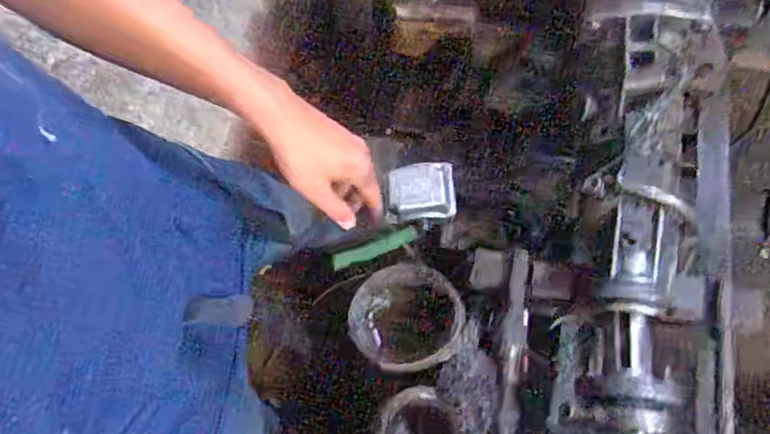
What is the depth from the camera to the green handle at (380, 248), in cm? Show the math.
Edges: (332, 264), (418, 231)
Physical size across the line of sight ≈ 11.4 cm
Size in the image = sqrt((418 - 332)^2 + (264 - 231)^2) = 92 px
Focal length ≈ 580 px
Depth = focal length * physical size / size in the image = 580 * 11.4 / 92 = 71.9 cm
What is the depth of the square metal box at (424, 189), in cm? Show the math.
Edges: (385, 193), (455, 194)
Physical size across the line of sight ≈ 8.8 cm
Size in the image = sqrt((455 - 385)^2 + (194 - 193)^2) = 70 px
Depth = focal length * physical size / size in the image = 580 * 8.8 / 70 = 72.9 cm
